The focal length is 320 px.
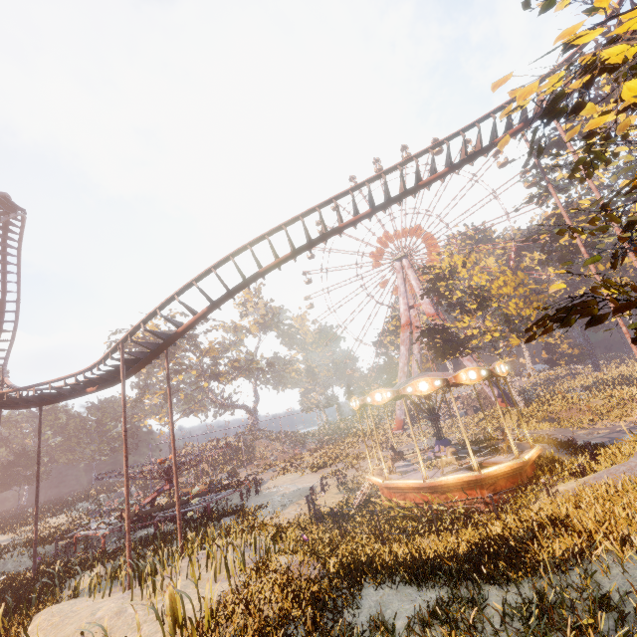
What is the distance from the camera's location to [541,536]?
21.9ft

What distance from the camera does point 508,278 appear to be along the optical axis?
33.5m

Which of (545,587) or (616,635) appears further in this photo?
(545,587)

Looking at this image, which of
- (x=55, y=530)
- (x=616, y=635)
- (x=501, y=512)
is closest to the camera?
(x=616, y=635)

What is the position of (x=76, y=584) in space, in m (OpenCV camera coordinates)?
(-9.68, 10.64, 12.73)

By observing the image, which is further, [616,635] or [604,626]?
[604,626]

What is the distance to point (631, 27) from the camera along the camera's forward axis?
7.72ft

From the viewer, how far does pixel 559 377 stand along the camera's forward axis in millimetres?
61125

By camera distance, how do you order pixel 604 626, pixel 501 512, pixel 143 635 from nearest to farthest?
pixel 604 626, pixel 143 635, pixel 501 512

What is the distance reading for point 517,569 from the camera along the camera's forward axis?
5953 millimetres

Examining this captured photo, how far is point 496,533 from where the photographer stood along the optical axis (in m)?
8.17

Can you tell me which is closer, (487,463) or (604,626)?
(604,626)

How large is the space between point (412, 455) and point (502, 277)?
22308 mm

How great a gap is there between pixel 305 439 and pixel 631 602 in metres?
60.0

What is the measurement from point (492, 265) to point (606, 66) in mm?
82972

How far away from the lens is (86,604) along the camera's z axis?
35.1ft

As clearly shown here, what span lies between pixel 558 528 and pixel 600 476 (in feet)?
17.1

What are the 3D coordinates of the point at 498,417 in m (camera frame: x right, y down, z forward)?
(18.02, 9.94, 31.95)

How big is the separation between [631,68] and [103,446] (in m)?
86.1

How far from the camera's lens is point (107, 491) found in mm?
44875

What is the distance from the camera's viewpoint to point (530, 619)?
4559 millimetres

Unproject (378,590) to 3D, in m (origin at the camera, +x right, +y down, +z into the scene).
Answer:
(1.39, 6.30, 7.37)

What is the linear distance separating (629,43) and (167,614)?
11.6 m
